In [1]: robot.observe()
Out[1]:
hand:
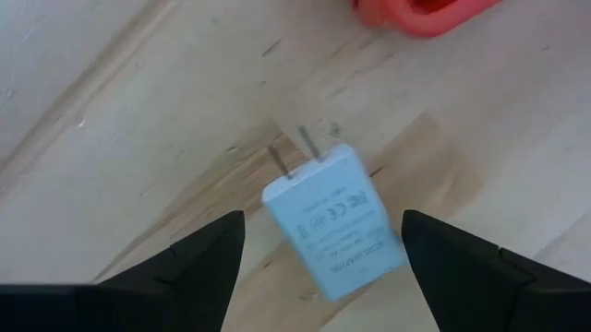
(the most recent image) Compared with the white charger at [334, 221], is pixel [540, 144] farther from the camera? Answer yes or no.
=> yes
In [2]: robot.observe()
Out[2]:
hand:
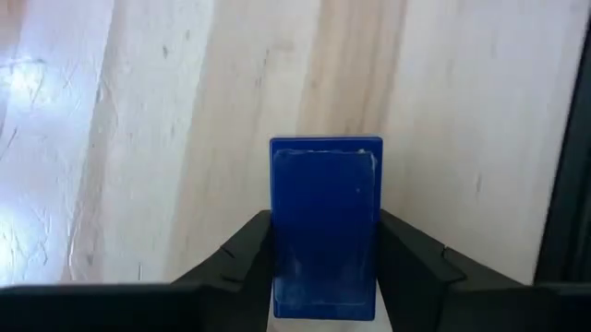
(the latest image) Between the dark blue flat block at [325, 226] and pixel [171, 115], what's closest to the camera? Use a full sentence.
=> Comparing the dark blue flat block at [325, 226] and pixel [171, 115], the smaller distance from the camera belongs to the dark blue flat block at [325, 226].
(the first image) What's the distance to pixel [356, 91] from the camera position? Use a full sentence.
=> The z-distance from the camera to pixel [356, 91] is 11.8 cm.
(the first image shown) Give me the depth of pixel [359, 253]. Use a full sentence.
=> Pixel [359, 253] lies at roughly 10.8 cm from the camera.
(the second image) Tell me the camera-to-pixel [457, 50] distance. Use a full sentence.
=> Seen from the camera, pixel [457, 50] lies at a depth of 11.0 cm.
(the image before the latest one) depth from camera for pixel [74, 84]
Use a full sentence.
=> Measured from the camera, pixel [74, 84] is 11.0 cm away.
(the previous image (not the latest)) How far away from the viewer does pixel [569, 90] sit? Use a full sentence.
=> The distance from the camera to pixel [569, 90] is 12.5 cm.
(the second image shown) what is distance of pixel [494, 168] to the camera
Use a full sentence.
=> The range from the camera to pixel [494, 168] is 10.8 cm.
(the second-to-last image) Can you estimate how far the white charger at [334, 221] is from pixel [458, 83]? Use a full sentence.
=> The estimated distance from the white charger at [334, 221] to pixel [458, 83] is 7.6 cm.
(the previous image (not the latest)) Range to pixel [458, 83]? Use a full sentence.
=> Pixel [458, 83] lies at roughly 12.1 cm from the camera.
